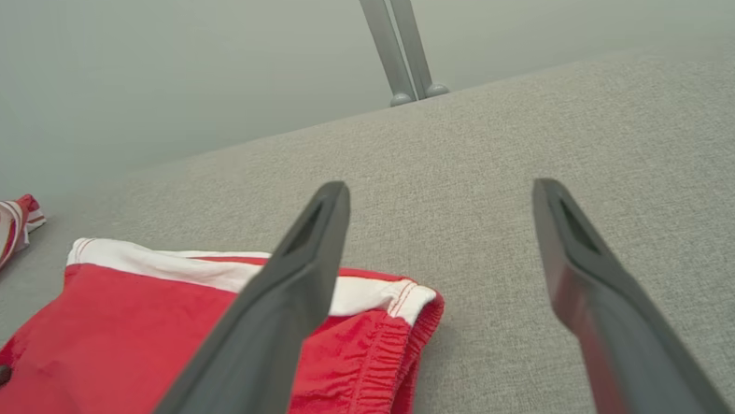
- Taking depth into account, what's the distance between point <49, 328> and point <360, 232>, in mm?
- 214 mm
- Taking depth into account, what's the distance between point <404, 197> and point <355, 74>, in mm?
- 478 mm
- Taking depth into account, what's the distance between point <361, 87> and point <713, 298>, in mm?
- 653 mm
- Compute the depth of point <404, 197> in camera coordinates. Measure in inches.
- Estimated at 14.1 in.
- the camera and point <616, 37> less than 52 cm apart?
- no
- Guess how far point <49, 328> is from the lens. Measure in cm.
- 33.7 cm, roughly.
